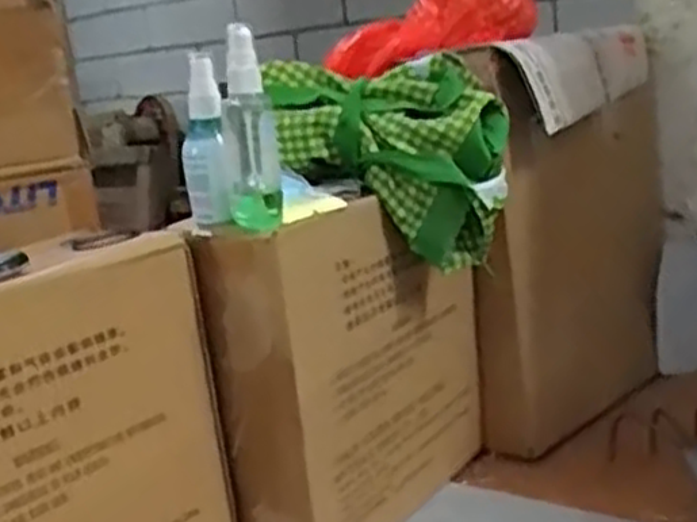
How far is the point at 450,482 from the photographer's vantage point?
878 millimetres

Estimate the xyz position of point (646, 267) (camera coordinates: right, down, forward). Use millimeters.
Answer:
(335, 7, 1073)

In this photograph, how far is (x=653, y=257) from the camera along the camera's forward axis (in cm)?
108.2

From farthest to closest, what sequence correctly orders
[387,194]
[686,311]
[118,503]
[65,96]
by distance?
[686,311] → [65,96] → [387,194] → [118,503]

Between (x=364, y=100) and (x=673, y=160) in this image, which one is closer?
(x=364, y=100)

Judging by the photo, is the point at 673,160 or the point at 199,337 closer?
the point at 199,337

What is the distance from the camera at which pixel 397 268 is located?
77.5 cm

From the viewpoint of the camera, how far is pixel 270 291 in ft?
2.119

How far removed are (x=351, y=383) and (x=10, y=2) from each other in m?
0.419

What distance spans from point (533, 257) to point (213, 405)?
361 mm

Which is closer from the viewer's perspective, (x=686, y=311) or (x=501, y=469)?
(x=501, y=469)

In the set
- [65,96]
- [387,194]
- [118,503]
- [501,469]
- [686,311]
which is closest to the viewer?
[118,503]

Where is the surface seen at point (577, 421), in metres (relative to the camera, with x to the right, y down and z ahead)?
(0.230, 0.161, 0.958)

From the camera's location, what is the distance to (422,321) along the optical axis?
2.674 ft

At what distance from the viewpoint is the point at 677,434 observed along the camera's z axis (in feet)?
2.857

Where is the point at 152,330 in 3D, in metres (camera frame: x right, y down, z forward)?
(-0.132, 0.047, 0.640)

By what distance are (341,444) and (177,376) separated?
13.8cm

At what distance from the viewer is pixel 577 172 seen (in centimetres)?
94.9

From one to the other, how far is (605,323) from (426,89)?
1.237 feet

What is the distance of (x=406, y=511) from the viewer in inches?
31.33

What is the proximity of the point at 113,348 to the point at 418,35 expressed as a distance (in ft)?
1.484

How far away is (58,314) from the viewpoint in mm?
584

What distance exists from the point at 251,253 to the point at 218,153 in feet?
0.280
